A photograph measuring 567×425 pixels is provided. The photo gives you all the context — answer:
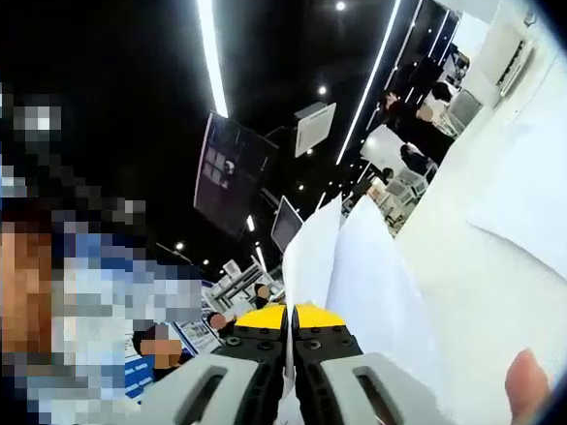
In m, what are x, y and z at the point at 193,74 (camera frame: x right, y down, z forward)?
(-0.963, -1.465, 1.637)

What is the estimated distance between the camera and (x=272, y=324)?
87 millimetres

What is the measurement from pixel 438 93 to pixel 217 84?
2329 mm

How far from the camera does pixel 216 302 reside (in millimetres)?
4291

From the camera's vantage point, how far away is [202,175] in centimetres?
96.4

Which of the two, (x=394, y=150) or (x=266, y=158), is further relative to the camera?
(x=394, y=150)

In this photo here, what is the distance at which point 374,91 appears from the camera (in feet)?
13.02

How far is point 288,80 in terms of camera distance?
2526 millimetres

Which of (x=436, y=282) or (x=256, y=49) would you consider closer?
(x=436, y=282)

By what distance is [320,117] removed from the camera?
10.338 feet

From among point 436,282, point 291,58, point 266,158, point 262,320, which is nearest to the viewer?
point 262,320

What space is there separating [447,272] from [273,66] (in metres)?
2.85

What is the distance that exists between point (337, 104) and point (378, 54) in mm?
1435

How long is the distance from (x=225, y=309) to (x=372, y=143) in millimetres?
5970

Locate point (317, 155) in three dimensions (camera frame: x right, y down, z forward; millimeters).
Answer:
(783, -1330, 4566)

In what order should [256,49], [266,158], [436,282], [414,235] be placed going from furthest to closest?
[256,49] → [266,158] → [414,235] → [436,282]

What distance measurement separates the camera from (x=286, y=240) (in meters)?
0.91

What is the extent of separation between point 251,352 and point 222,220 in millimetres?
1034

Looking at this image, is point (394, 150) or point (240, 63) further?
point (394, 150)

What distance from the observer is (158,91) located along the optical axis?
1526 millimetres

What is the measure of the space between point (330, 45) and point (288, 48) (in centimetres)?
82.1

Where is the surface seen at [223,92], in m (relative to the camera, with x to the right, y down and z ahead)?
(-0.593, -1.173, 1.683)

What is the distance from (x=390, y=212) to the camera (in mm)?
4168
